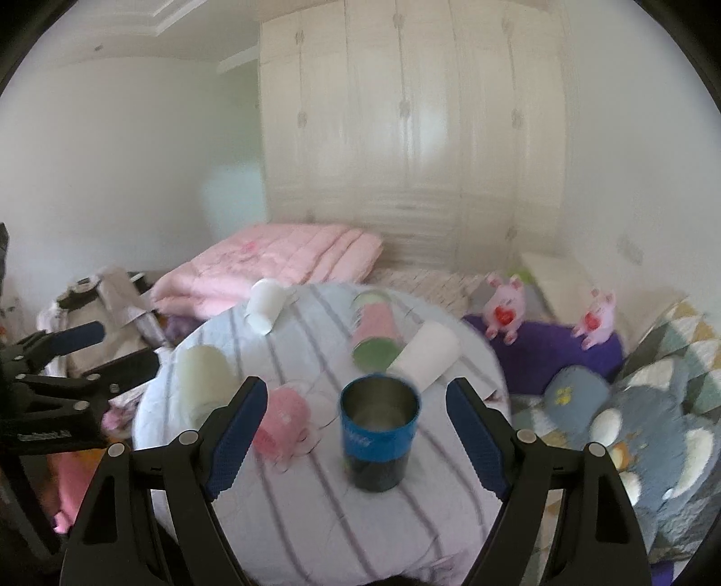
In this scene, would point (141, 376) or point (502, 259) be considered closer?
point (141, 376)

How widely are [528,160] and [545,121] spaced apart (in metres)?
0.352

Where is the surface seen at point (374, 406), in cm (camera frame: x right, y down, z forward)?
(1.6, 8.4, 23.2)

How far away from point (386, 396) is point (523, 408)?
0.641 meters

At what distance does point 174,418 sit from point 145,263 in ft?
8.108

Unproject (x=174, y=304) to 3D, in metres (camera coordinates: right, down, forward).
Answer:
(-0.887, -0.025, 1.154)

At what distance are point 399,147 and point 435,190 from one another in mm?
413

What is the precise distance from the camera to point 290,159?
6.562 ft

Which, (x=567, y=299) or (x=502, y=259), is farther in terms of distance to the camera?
(x=502, y=259)

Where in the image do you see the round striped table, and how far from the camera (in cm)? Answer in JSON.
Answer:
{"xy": [316, 519], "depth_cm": 20.6}

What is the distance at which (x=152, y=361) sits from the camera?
124 mm

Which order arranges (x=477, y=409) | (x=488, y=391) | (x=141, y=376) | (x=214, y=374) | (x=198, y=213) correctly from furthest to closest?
(x=198, y=213) → (x=488, y=391) → (x=214, y=374) → (x=141, y=376) → (x=477, y=409)

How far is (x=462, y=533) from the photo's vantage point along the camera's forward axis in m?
0.183

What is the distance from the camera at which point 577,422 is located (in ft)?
1.584

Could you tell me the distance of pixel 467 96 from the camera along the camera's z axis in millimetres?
1363

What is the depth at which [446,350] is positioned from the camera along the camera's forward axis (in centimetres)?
33.9

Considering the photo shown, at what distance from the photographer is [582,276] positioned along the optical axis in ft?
3.895

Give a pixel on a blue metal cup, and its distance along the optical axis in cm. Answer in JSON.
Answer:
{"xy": [379, 433], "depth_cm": 18.3}

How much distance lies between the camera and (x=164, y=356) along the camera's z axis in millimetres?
752
